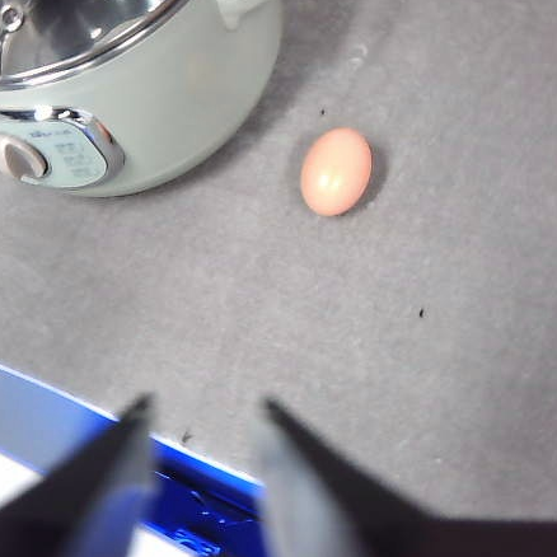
In the left-right direction, the egg at 336,171 is displaced from the claw by 82 millimetres right.
Viewed through the wrist-mounted camera, the egg at 336,171 is displaced vertically from the gripper's boresight by 16 millimetres up.
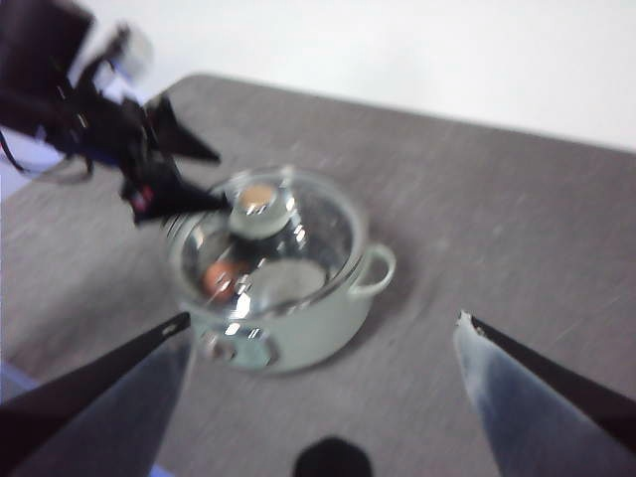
In the left-right direction, the pot at 299,338 is displaced from the claw by 27 millimetres left.
Viewed through the wrist-mounted camera, the pot at 299,338 is displaced vertically from the gripper's boresight by 199 millimetres down.
